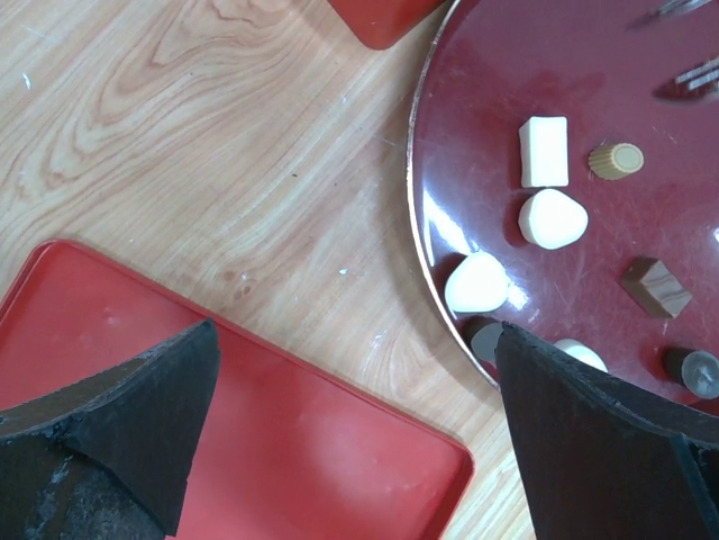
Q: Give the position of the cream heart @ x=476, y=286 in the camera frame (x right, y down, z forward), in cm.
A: (5.8, 0.6, 24.7)
